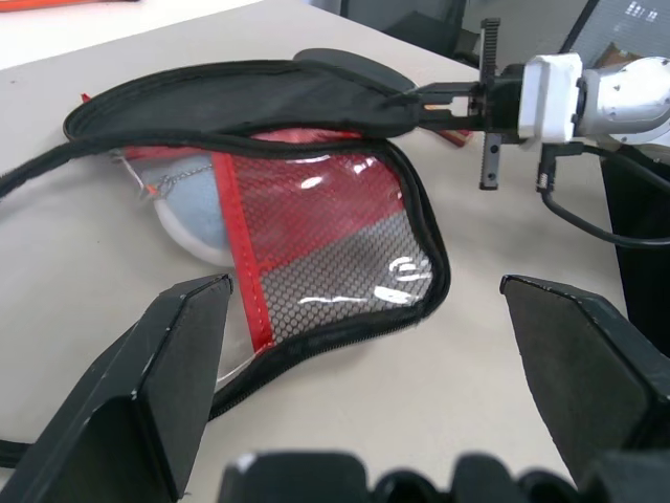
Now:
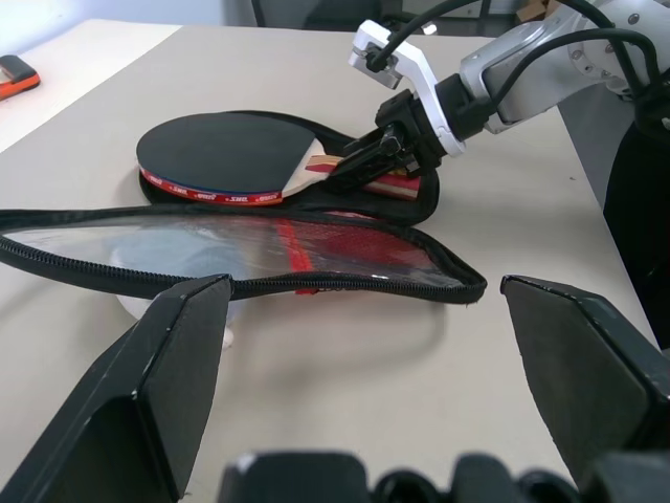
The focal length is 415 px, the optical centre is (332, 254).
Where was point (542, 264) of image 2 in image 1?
hidden
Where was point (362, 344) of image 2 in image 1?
hidden
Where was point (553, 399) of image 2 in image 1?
on the gripper
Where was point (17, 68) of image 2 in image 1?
out of view
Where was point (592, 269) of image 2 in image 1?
hidden
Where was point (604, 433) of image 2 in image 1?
on the gripper
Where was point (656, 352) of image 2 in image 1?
on the gripper
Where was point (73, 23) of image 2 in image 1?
out of view
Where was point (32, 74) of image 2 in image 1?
out of view
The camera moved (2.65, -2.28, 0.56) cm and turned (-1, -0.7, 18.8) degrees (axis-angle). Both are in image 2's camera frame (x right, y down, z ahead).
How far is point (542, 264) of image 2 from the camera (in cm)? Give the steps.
In image 1: hidden, so can't triangulate
Depth ≈ 30.3 cm
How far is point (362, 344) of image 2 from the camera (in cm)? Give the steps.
In image 1: hidden, so can't triangulate
Depth ≈ 25.8 cm
